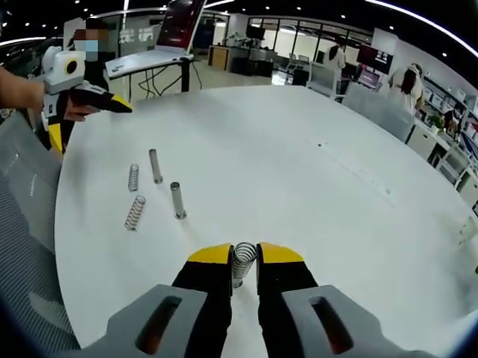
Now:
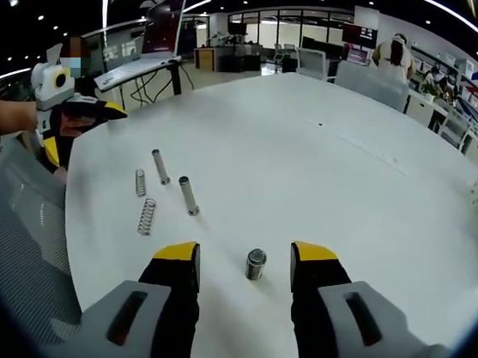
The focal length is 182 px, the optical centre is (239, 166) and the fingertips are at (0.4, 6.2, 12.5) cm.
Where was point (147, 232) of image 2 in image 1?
[133, 227]
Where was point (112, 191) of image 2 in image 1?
[106, 180]
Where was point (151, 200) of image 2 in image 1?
[141, 197]
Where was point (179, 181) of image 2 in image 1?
[170, 186]
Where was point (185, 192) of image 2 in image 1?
[175, 197]
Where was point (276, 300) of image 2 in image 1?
[251, 308]
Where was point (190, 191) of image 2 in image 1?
[180, 197]
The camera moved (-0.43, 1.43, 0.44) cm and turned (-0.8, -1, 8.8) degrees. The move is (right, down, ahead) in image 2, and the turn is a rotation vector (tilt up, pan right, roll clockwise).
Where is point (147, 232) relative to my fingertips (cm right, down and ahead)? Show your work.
Same point in image 1: (133, 227)
Lens distortion: too large to triangulate
Estimated depth ≈ 20.0 cm
Right of the camera ≈ -11.7 cm
Down from the camera ≈ 8.5 cm
Offset = (right, down, depth) - fingertips = (-11.7, 8.5, 20.0) - (0.4, 6.2, 12.5) = (-12.1, 2.3, 7.5) cm
Would closing now pinch that exact spot? no
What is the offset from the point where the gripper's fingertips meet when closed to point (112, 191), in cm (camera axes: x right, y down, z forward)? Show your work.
Same point in image 1: (106, 180)
Lens distortion: too large to triangulate
Estimated depth ≈ 25.2 cm
Right of the camera ≈ -21.4 cm
Down from the camera ≈ 4.2 cm
Offset = (right, down, depth) - fingertips = (-21.4, 4.2, 25.2) - (0.4, 6.2, 12.5) = (-21.8, -2.0, 12.7) cm
Would closing now pinch that exact spot? no
